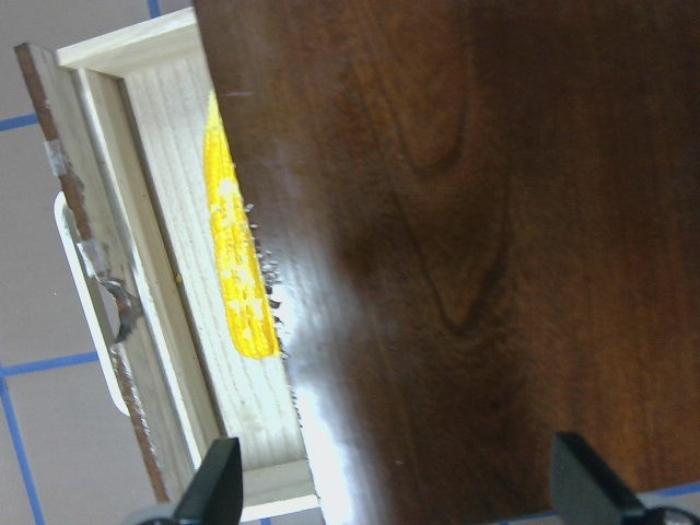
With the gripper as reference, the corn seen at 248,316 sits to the left.
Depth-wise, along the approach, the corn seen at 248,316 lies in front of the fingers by 6.5 inches.
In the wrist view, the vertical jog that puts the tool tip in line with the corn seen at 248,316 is 0.2 inches up.
